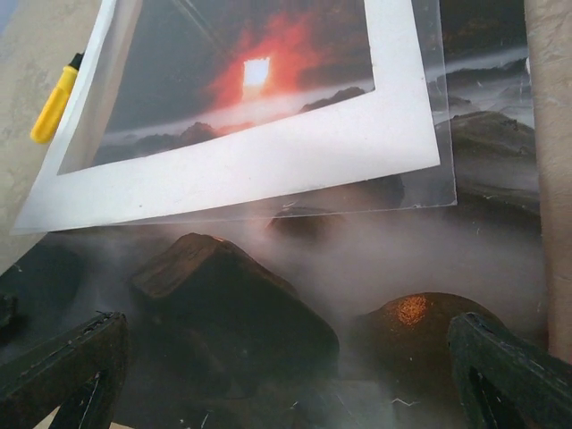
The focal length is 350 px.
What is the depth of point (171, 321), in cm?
20.5
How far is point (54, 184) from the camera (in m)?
0.317
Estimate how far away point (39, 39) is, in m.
0.445
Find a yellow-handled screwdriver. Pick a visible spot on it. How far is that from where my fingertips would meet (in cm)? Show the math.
Where the fingertips would meet: pixel (288, 334), depth: about 9.6 cm
Yellow-handled screwdriver: pixel (42, 133), depth: about 34.0 cm
Forward = object depth - fingertip depth = 34.0 - 9.6 = 24.4 cm
Right of the fingertips: about -24.0 cm
Down from the fingertips: about -11.1 cm
Total distance = sqrt(forward^2 + right^2 + down^2) = sqrt(24.4^2 + (-24.0)^2 + (-11.1)^2) = 36.0 cm
